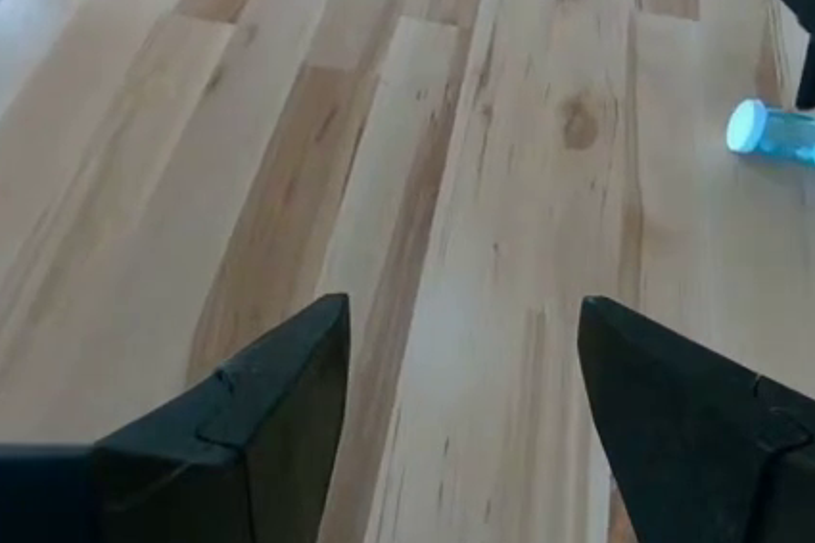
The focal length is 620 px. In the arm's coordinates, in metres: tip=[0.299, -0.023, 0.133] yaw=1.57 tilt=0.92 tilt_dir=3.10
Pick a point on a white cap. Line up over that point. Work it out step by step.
White cap: pixel (746, 127)
Spot straight below the gripper: (427, 479)
Gap right in the picture ~ 0.160 m
Gap up in the picture ~ 0.161 m
Picture right, in the arm's axes = (cos(yaw), sin(yaw)) = (cos(1.57), sin(1.57)) = (0.001, 1.000)
Picture up, in the arm's axes = (-sin(yaw), cos(yaw)) = (-1.000, 0.001)
Move = gap right * picture right + gap up * picture up = 0.160 * (0.001, 1.000) + 0.161 * (-1.000, 0.001) = (-0.161, 0.160) m
Target = tip + move = (0.299, -0.023) + (-0.161, 0.160) = (0.138, 0.137) m
Distance to move = sqrt((-0.161)**2 + 0.160**2) = 0.227 m
Lined up before the move (within 0.02 m)? 0.227 >= 0.02, so no
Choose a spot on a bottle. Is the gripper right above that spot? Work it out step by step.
Bottle: pixel (792, 137)
Spot straight below the gripper: (427, 479)
Gap right in the picture ~ 0.183 m
Gap up in the picture ~ 0.157 m
Picture right, in the arm's axes = (cos(yaw), sin(yaw)) = (cos(1.57), sin(1.57)) = (0.001, 1.000)
Picture up, in the arm's axes = (-sin(yaw), cos(yaw)) = (-1.000, 0.001)
Move = gap right * picture right + gap up * picture up = 0.183 * (0.001, 1.000) + 0.157 * (-1.000, 0.001) = (-0.157, 0.183) m
Target = tip + move = (0.299, -0.023) + (-0.157, 0.183) = (0.142, 0.160) m
Distance to move = sqrt((-0.157)**2 + 0.183**2) = 0.241 m
Lined up (within 0.02 m)? 0.241 >= 0.02, so no
